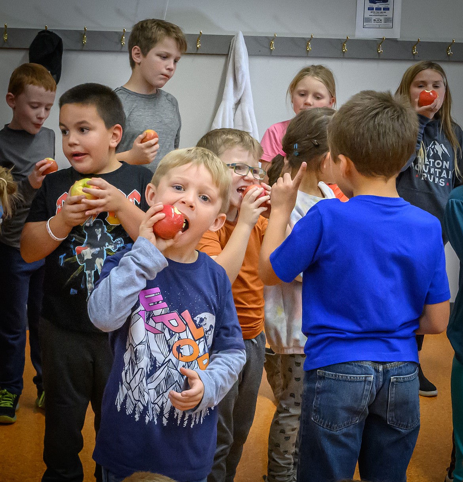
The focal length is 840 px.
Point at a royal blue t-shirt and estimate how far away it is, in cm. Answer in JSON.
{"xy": [363, 278], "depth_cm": 190.5}
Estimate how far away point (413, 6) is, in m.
4.006
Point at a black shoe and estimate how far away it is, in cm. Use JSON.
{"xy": [425, 385], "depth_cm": 326.3}
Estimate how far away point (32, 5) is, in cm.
381.9
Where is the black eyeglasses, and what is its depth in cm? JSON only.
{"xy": [246, 169], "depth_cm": 233.3}
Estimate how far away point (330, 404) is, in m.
1.910
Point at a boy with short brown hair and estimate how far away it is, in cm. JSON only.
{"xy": [148, 92], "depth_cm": 304.3}
